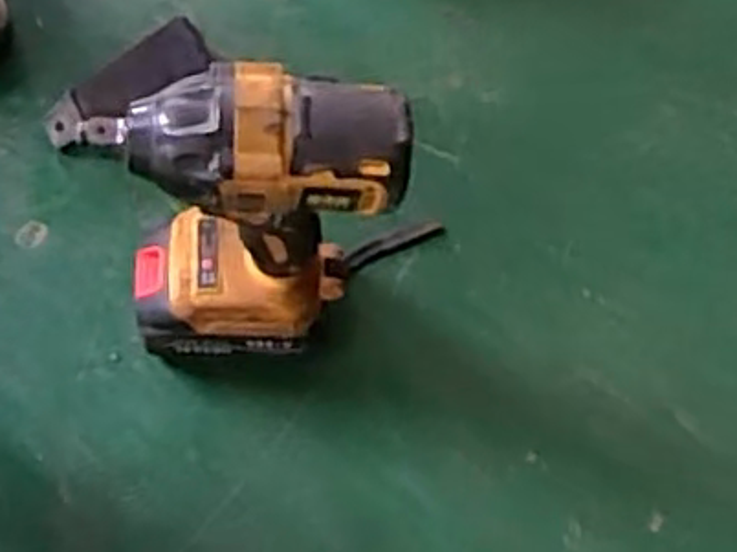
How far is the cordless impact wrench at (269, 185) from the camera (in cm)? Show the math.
Opposite edges: (48, 135), (414, 135)
Physical span across the view ≈ 19.7 cm
Apparent span = 414 - 48 = 366 px
Focal length ≈ 1110 px
Distance from the camera = focal length × physical span / apparent span = 1110 × 19.7 / 366 = 59.7 cm
